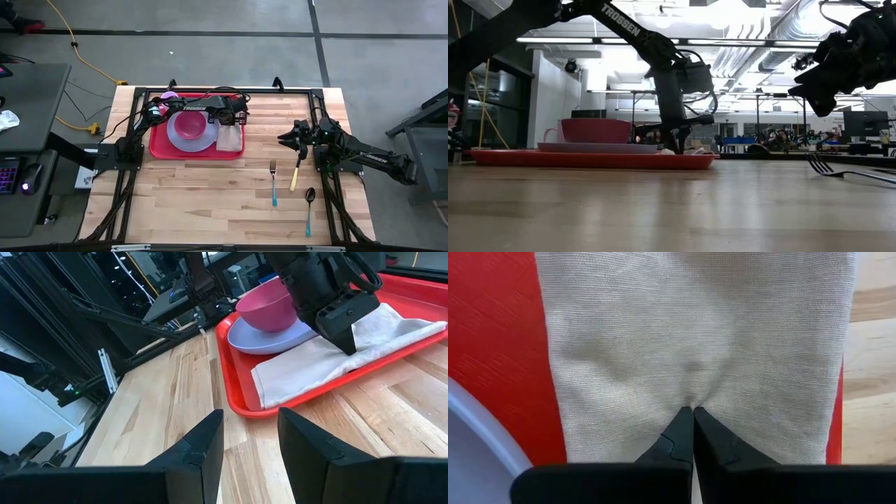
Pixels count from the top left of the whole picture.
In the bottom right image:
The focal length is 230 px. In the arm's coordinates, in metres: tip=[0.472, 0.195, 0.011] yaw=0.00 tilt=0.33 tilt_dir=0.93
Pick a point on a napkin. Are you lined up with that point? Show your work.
Napkin: at (692, 329)
Spot straight below the gripper: (694, 418)
Gap right in the image ≈ -0.002 m
Gap up in the image ≈ 0.042 m
Image right, in the arm's axes = (cos(yaw), sin(yaw)) = (cos(0.00), sin(0.00)) = (1.000, 0.000)
Image up, in the arm's axes = (-sin(yaw), cos(yaw)) = (0.000, 1.000)
Move = gap right × image right + gap up × image up = -0.002 × (1.000, 0.000) + 0.042 × (0.000, 1.000) = (-0.002, 0.042) m
Target = tip + move = (0.472, 0.195) + (-0.002, 0.042) = (0.470, 0.237) m
Distance to move = √((-0.002)² + 0.042²) = 0.042 m
Lined up (within 0.02 m)? 0.042 ≥ 0.02, so no
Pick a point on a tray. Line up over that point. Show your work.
Tray: at (496, 329)
Spot straight below the gripper: (694, 418)
Gap right in the image ≈ -0.084 m
Gap up in the image ≈ 0.041 m
Image right, in the arm's axes = (cos(yaw), sin(yaw)) = (cos(0.00), sin(0.00)) = (1.000, 0.000)
Image up, in the arm's axes = (-sin(yaw), cos(yaw)) = (0.000, 1.000)
Move = gap right × image right + gap up × image up = -0.084 × (1.000, 0.000) + 0.041 × (0.000, 1.000) = (-0.084, 0.041) m
Target = tip + move = (0.472, 0.195) + (-0.084, 0.041) = (0.388, 0.236) m
Distance to move = √((-0.084)² + 0.041²) = 0.093 m
Lined up before moving (within 0.02 m)? 0.093 ≥ 0.02, so no
